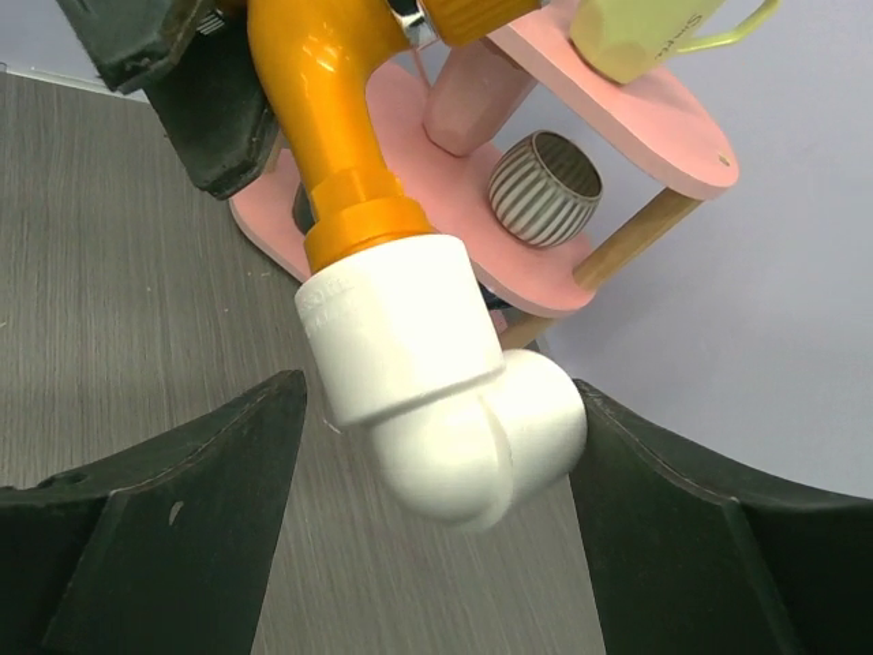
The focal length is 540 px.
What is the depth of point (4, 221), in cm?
47.6
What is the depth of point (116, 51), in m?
0.09
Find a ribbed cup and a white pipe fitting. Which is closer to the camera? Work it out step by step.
Ribbed cup: pixel (543, 171), depth ~ 45.5 cm
White pipe fitting: pixel (437, 382), depth ~ 9.5 cm
Depths: 9.5 < 45.5
Closer to the camera: white pipe fitting
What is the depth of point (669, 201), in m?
0.44
